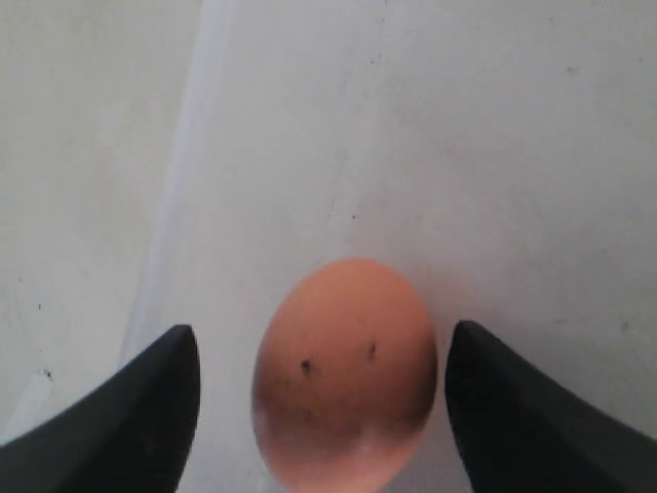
[request] How far are the egg at (344, 371) and the point at (312, 58) from each other?
[reply] 114 mm or so.
[request] How far are the point at (240, 195) and the point at (266, 287) from each other?
[reply] 37 mm or so.
[request] How far are the point at (377, 345) and the point at (68, 239) from each other?
[reply] 221 mm or so.
[request] How far are the point at (636, 49) and the point at (352, 21) from each other?
[reply] 83 mm or so.
[request] Work out whether the point at (352, 21) or the egg at (344, 371) is the more distant one.
[reply] That's the point at (352, 21).
